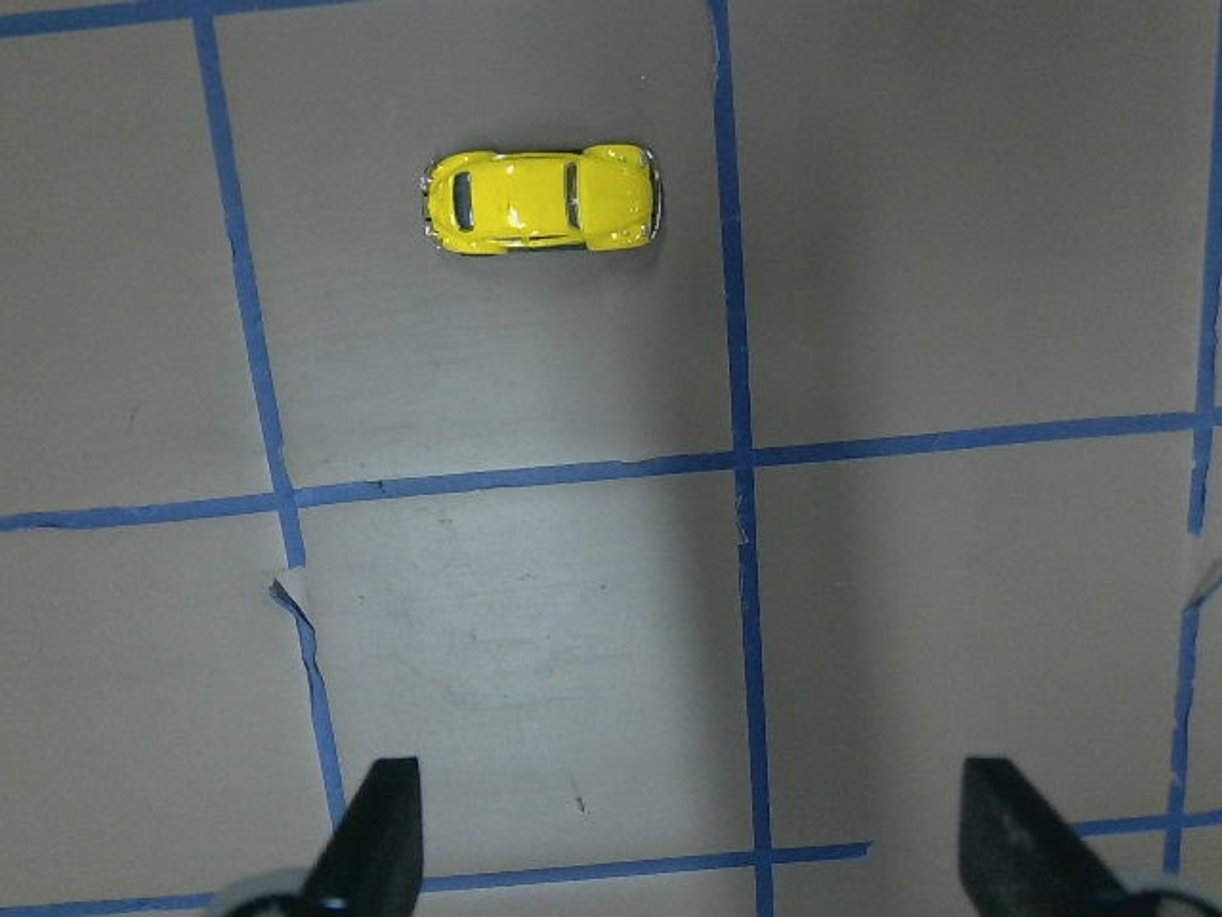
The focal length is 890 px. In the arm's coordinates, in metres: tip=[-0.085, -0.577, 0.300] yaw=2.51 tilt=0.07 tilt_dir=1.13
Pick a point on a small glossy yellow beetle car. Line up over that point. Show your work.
Small glossy yellow beetle car: at (592, 199)
Where the gripper would land: (636, 466)
Offset right in the image ≈ -0.019 m
Offset up in the image ≈ 0.132 m
Image right, in the arm's axes = (cos(yaw), sin(yaw)) = (cos(2.51), sin(2.51)) = (-0.807, 0.590)
Image up, in the arm's axes = (-sin(yaw), cos(yaw)) = (-0.590, -0.807)
Move = offset right * image right + offset up * image up = -0.019 * (-0.807, 0.590) + 0.132 * (-0.590, -0.807) = (-0.063, -0.118) m
Target = tip + move = (-0.085, -0.577) + (-0.063, -0.118) = (-0.148, -0.695) m
Length of the move = sqrt((-0.063)^2 + (-0.118)^2) = 0.134 m
Already lined up (within 0.02 m)? 0.134 >= 0.02, so no
